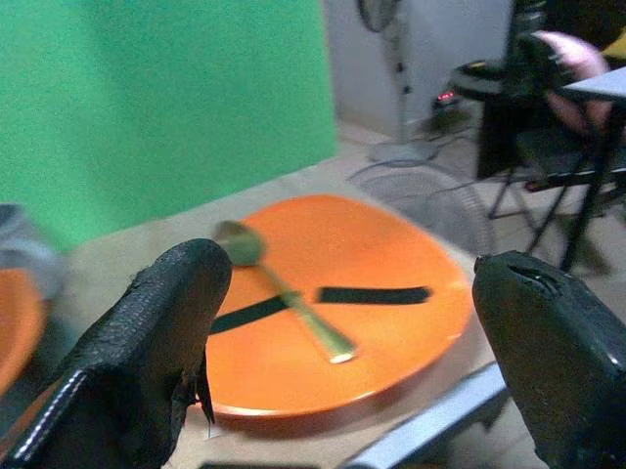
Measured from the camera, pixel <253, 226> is 38.3 centimeters away.
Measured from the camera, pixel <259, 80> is 43.4 centimeters away.
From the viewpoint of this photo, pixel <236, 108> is 43.6 centimeters away.
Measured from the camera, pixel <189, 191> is 45.3 centimeters away.
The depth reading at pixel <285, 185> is 48.6 centimeters.
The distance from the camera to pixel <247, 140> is 45.8 centimeters.
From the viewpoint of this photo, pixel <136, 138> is 40.2 centimeters away.
